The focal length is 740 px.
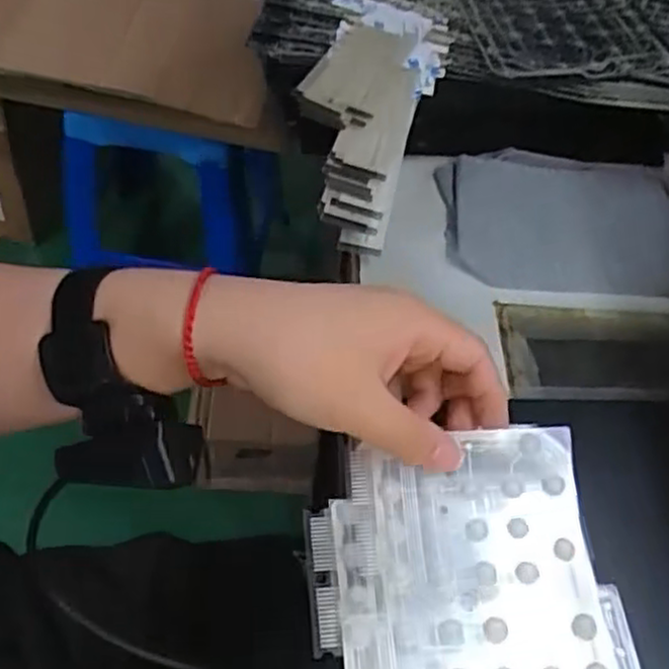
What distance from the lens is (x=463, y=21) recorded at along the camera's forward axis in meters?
0.48

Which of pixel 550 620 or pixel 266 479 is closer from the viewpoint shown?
pixel 550 620

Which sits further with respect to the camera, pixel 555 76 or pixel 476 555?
pixel 555 76

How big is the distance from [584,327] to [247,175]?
77.6cm

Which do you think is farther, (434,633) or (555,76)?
(555,76)

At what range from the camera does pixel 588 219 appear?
0.48 metres

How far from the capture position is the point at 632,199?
497 millimetres

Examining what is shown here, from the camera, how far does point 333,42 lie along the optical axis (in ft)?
1.52

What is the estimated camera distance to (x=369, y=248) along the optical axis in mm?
444

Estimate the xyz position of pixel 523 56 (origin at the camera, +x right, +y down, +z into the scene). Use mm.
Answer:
(120, -176, 461)

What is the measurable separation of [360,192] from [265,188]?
753 millimetres

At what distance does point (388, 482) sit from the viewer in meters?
0.35

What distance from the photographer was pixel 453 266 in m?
0.46

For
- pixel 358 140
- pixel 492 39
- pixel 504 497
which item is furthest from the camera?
pixel 492 39

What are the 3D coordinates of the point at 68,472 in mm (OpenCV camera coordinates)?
(-133, 69, 372)

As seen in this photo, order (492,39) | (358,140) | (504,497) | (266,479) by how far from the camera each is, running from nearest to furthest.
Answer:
(504,497), (358,140), (492,39), (266,479)

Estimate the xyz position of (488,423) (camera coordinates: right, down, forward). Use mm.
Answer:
(74, 42, 361)

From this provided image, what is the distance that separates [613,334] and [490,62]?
184 mm

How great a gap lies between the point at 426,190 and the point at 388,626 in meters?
0.31

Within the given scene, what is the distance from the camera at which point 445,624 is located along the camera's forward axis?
32.0cm

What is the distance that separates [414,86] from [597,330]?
18.4 centimetres

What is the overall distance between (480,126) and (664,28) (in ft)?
0.46

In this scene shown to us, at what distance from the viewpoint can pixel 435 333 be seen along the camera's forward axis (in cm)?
33.6
